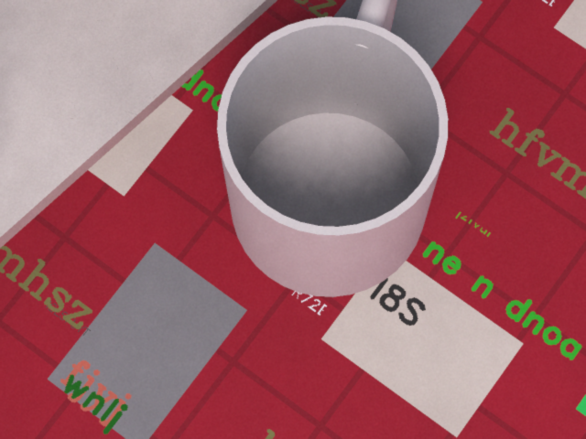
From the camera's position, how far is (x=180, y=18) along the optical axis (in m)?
0.608

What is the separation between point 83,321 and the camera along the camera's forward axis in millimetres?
585

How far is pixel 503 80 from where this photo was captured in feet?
2.003

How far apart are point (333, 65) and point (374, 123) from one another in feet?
0.180

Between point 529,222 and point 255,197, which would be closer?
point 255,197

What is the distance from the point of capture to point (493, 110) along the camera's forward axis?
0.607 m

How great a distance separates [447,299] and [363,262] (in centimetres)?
6.1

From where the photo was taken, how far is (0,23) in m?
0.608

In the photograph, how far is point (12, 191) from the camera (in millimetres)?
589

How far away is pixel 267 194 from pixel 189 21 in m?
0.079

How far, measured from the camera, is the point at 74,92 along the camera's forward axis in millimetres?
600

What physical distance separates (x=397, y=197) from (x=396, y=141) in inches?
0.90

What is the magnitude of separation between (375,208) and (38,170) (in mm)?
135

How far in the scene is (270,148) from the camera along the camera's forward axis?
0.599 metres

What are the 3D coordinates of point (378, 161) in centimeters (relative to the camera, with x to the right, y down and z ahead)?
(3.4, -2.3, 59.7)

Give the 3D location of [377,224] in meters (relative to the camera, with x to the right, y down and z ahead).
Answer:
(0.028, 0.002, 0.496)

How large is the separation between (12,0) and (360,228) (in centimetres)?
20.2

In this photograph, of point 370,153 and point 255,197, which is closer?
point 255,197

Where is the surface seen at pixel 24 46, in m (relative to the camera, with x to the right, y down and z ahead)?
(-0.110, -0.071, 0.605)

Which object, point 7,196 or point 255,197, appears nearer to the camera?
point 255,197

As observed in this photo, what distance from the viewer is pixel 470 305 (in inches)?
23.05
